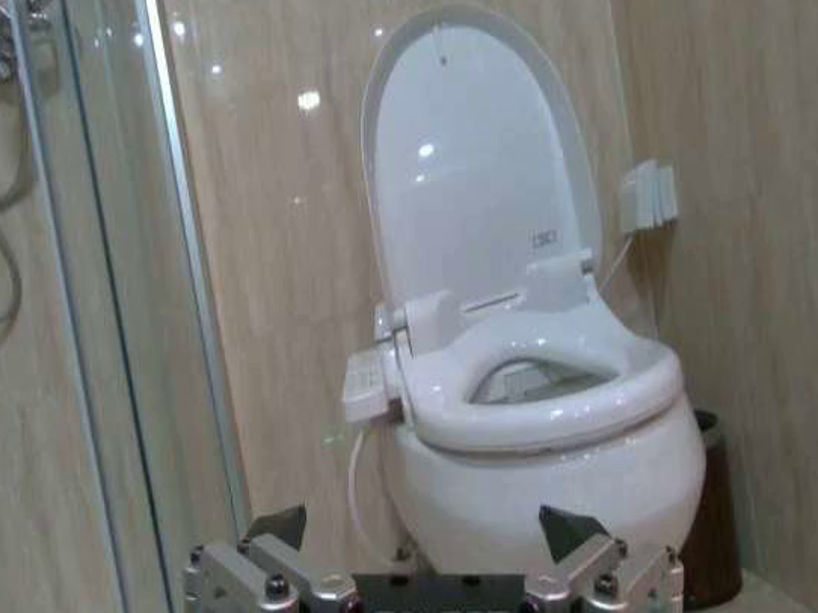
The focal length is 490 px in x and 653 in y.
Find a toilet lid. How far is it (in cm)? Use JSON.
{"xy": [476, 160], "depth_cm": 91.8}
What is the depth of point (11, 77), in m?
1.111
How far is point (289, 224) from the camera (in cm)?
116.2
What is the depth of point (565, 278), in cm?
86.6
